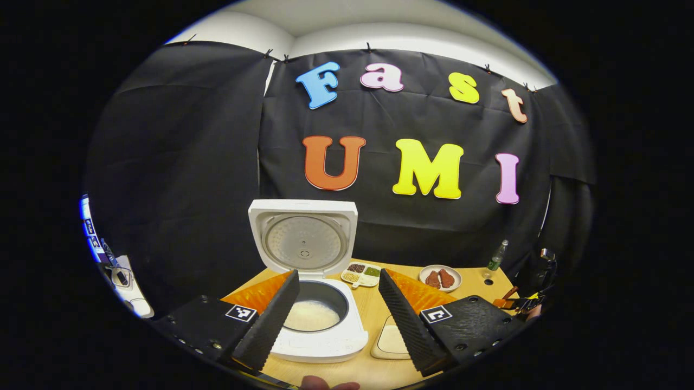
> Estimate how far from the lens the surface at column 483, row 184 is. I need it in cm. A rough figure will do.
63
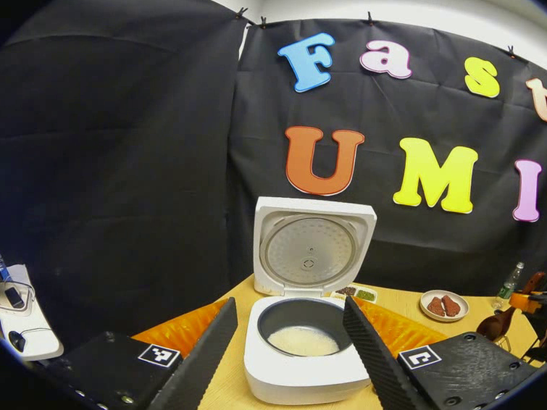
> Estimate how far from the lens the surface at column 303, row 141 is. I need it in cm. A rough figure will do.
86
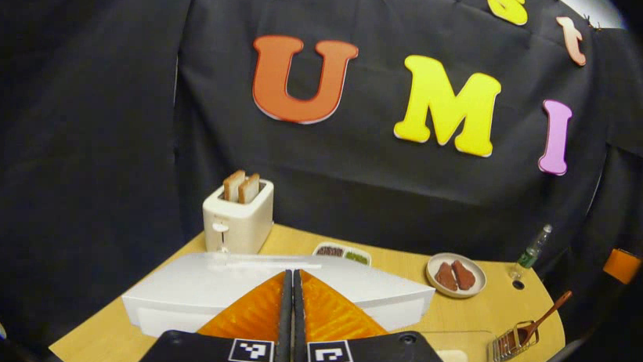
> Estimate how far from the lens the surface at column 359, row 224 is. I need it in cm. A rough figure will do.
76
